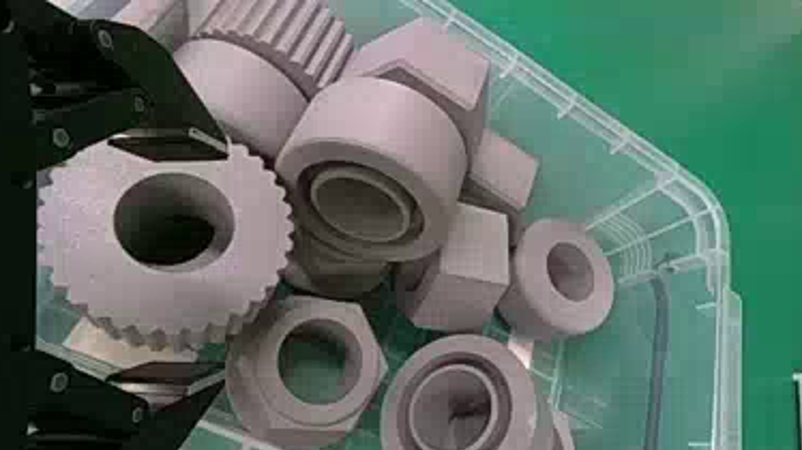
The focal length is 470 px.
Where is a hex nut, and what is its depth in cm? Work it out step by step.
Position in the image: (365, 358)
Endpoints: (303, 296), (303, 444)
Size in the image = 444 − 296 = 148 px
Real size ≈ 8.5 cm
Distance = focal length × real size / size in the image = 470 × 8.5 / 148 = 27.0 cm
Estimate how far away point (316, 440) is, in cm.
26.5
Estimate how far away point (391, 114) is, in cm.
22.9
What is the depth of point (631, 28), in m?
0.653
